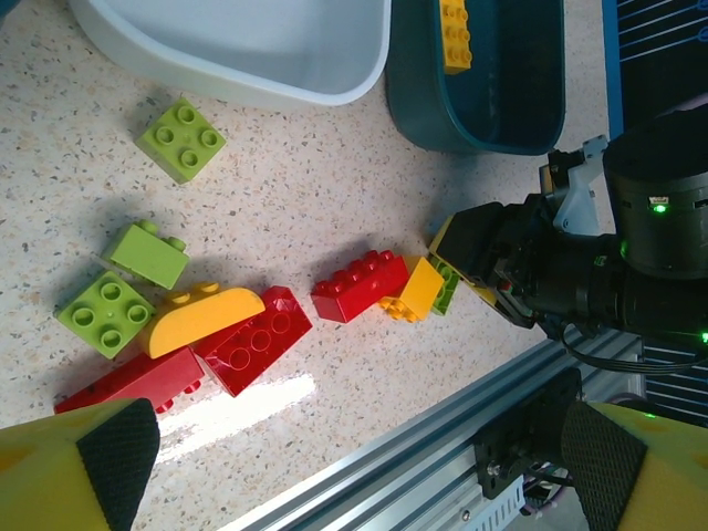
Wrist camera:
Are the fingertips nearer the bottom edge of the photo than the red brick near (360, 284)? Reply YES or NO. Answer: YES.
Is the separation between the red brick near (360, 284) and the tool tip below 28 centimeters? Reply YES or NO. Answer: YES.
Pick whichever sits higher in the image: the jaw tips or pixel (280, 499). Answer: The jaw tips.
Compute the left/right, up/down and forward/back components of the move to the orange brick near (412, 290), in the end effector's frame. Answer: Right: 3.7 centimeters / down: 8.6 centimeters / forward: 20.3 centimeters.
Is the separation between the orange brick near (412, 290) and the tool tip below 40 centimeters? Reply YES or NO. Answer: YES.
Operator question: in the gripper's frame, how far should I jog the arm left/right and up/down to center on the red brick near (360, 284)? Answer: Left: 0.1 centimeters / down: 6.7 centimeters.
